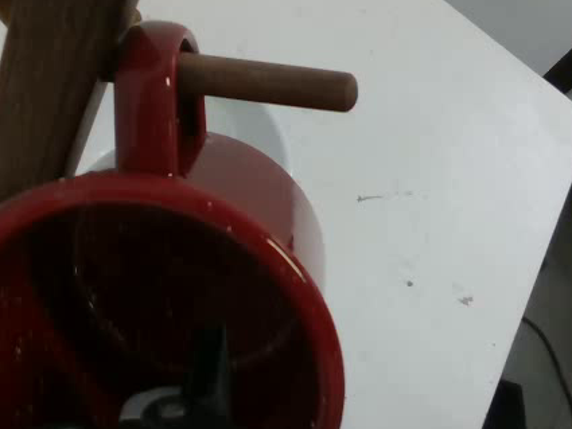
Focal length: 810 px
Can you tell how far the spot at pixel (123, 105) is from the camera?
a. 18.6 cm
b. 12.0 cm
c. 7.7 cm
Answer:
a
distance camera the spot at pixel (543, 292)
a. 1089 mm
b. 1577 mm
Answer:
b
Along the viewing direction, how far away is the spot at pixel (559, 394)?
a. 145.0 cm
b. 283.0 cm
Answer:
a
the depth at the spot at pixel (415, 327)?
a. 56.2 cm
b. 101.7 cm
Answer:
a
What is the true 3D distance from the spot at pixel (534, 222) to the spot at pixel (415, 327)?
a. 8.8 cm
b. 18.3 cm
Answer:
b
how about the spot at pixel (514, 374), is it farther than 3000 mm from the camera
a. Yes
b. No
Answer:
b
